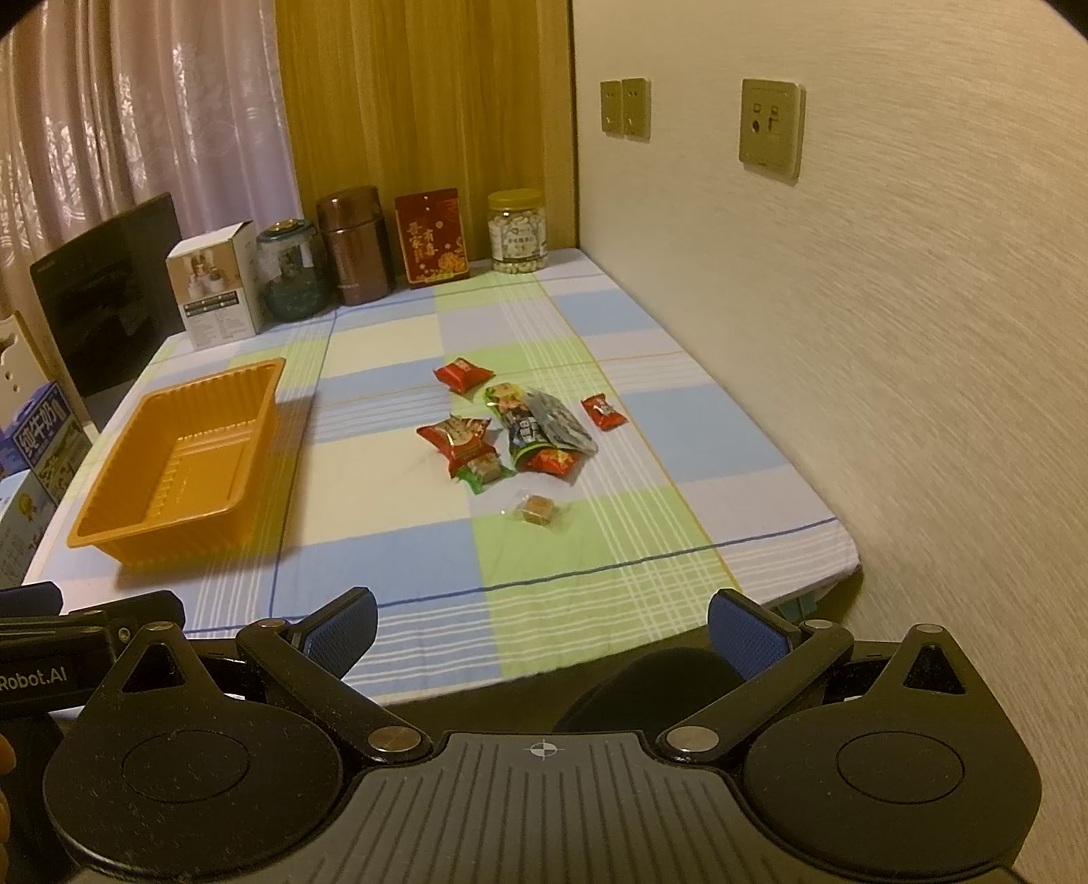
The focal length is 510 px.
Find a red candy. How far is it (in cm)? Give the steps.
Location: (598, 409)
Opposite edges: (588, 397), (616, 426)
Size in pixels = sqrt((616 - 588)^2 + (426 - 397)^2) = 40 px
Real size ≈ 4.2 cm
Distance from the camera = focal length * real size / size in pixels = 510 * 4.2 / 40 = 53.5 cm
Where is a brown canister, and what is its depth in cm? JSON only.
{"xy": [349, 216], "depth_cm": 71.2}
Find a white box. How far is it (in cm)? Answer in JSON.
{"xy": [213, 268], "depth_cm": 65.6}
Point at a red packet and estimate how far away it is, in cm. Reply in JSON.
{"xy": [428, 219], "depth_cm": 75.0}
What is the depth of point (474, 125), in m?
0.739
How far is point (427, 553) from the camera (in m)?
0.392
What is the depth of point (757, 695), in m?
0.065
